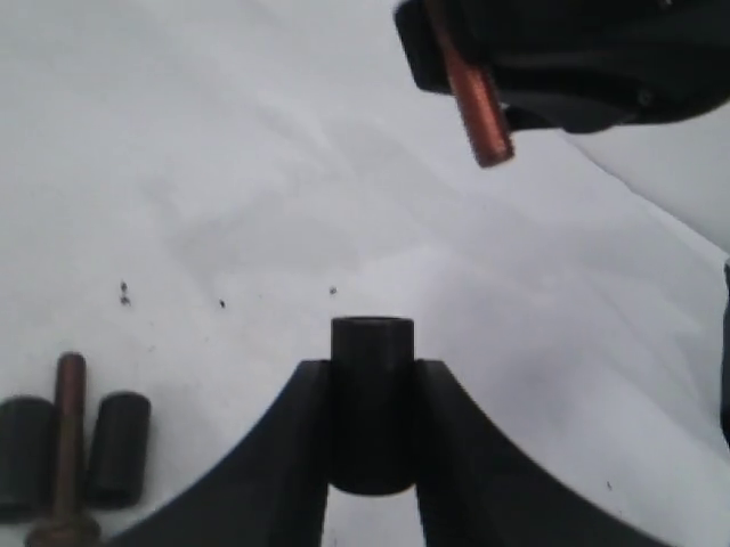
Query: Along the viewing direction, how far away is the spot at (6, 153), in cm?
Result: 31 centimeters.
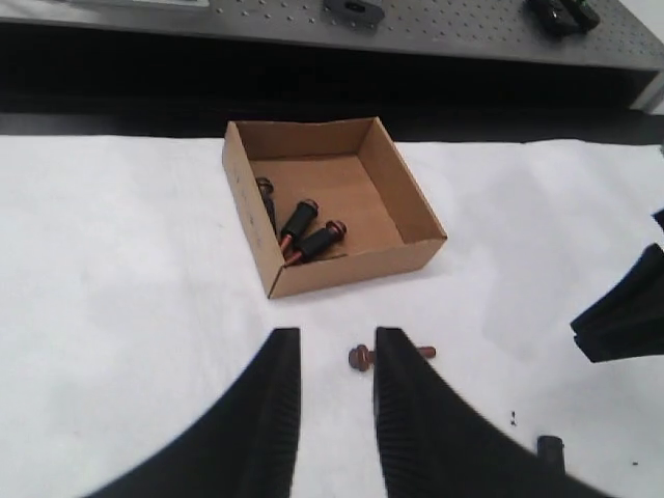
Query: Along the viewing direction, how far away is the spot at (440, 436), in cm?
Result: 7 centimeters.
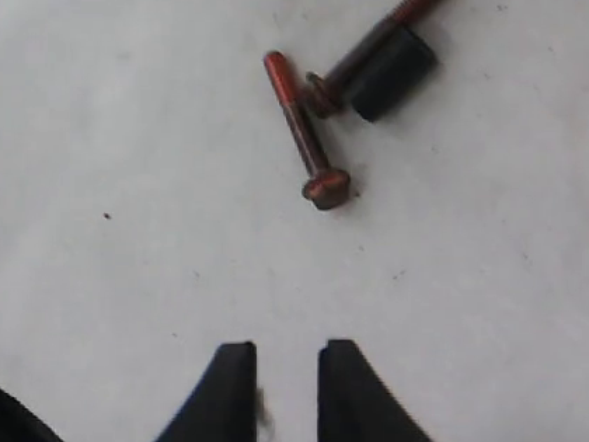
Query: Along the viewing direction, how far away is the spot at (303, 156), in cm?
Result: 27 centimeters.
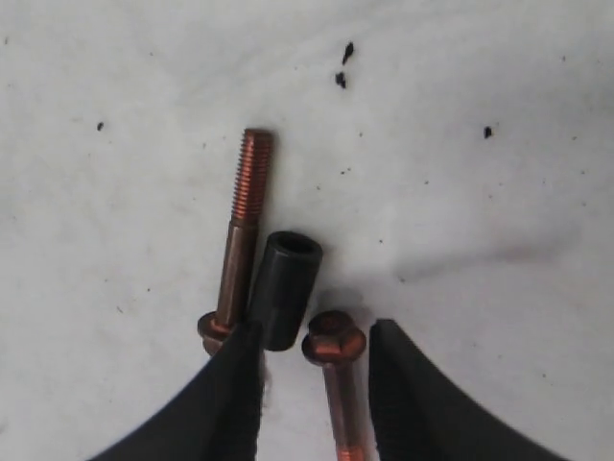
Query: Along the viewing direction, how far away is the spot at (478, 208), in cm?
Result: 13 centimeters.
